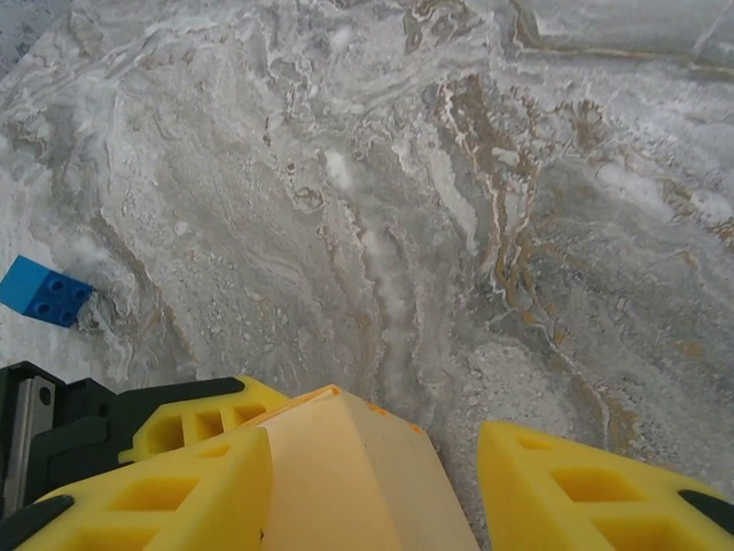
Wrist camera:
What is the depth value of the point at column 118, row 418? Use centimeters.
approx. 13.2 cm
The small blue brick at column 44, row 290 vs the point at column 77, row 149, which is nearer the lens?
the small blue brick at column 44, row 290
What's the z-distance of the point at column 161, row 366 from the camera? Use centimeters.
approx. 26.1 cm
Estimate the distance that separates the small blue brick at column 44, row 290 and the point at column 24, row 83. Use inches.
approx. 12.0 in
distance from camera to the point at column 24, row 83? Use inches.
approx. 17.7 in
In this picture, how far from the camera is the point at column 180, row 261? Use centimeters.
approx. 28.7 cm
